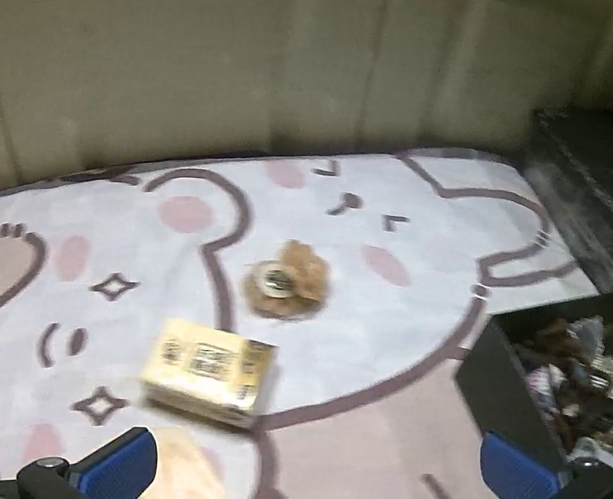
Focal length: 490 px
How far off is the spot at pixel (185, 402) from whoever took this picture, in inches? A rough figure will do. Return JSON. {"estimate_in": 11}
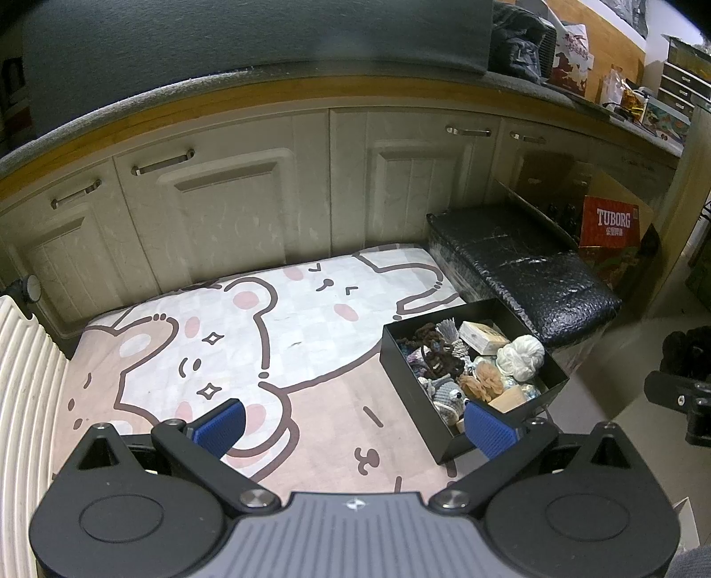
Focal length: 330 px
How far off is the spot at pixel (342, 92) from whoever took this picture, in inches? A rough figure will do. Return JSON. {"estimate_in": 16}
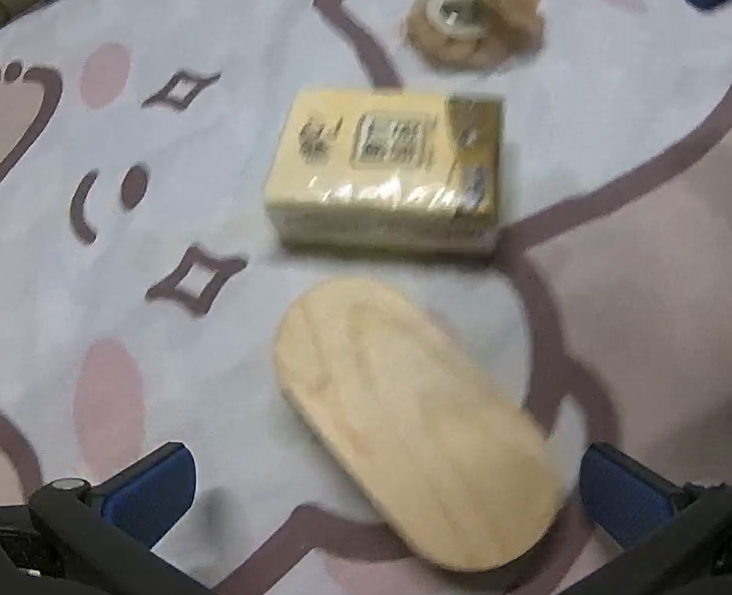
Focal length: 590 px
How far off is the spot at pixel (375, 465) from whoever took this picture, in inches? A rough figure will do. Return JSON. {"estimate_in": 6}
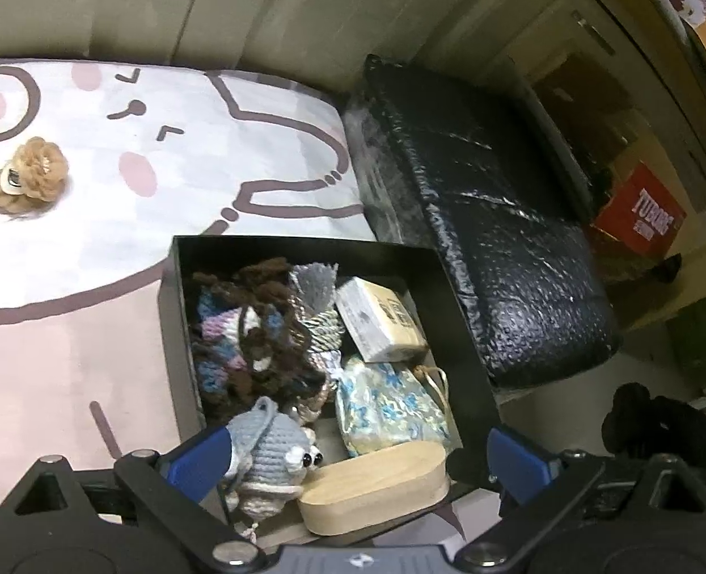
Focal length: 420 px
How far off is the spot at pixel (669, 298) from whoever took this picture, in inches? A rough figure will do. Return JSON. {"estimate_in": 29}
